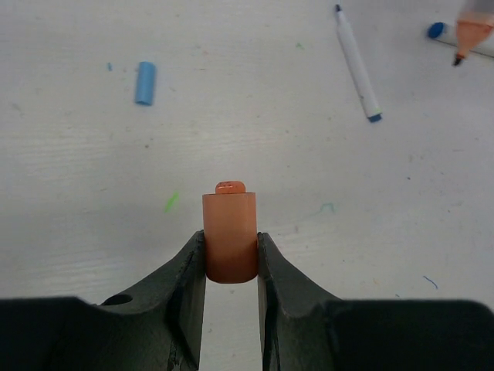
- how wide the small orange plastic pen cap is in cm? Digits only.
= 2.3
- closest to cam between the small orange plastic pen cap and the white tabletop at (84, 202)?
= small orange plastic pen cap
- Quick question, how long is the small orange plastic pen cap in cm? Digits only.
= 4.5
- What is the true 3D distance from the white tabletop to the small orange plastic pen cap at (230, 228) in cm? Digits only.
= 14.5
